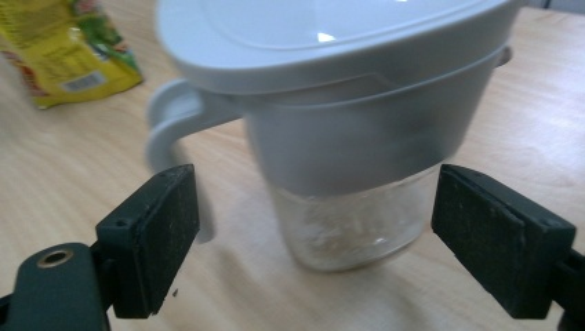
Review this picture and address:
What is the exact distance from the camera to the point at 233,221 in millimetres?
167

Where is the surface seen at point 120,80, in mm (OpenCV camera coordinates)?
(-148, -73, 259)

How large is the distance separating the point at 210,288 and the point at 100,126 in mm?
175

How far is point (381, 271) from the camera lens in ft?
0.457

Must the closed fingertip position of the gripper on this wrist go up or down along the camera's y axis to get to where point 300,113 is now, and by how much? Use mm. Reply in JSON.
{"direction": "up", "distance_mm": 19}

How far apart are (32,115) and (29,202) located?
11.1 centimetres

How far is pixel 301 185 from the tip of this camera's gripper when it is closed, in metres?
0.020

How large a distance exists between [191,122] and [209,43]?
31 mm

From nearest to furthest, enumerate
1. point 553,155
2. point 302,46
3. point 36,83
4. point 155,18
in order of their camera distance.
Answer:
point 302,46, point 553,155, point 36,83, point 155,18

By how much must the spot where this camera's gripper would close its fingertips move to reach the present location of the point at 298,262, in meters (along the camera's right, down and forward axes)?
(-0.005, 0.041, 0.035)

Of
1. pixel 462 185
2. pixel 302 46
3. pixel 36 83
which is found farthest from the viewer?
pixel 36 83

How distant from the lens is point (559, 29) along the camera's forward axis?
0.234 m

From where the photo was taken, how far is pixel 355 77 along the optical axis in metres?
0.066

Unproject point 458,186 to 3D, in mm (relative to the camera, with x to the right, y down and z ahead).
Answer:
(48, 6, 86)

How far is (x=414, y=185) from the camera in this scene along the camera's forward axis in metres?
0.166

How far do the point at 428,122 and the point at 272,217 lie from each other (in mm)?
104

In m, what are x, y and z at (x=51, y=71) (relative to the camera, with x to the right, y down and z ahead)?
(-0.189, -0.074, 0.234)

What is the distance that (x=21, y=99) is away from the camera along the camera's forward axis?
282mm

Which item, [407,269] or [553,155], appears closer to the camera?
[407,269]

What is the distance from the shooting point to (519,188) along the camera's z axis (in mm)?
155

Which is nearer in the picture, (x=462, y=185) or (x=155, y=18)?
(x=462, y=185)

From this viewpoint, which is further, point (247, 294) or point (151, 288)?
point (247, 294)

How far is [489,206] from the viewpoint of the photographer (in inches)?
2.92

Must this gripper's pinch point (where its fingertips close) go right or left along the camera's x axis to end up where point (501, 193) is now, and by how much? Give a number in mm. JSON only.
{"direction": "right", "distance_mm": 44}

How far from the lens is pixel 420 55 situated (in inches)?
2.61

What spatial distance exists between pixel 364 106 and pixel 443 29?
23mm

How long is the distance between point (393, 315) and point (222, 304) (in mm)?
77
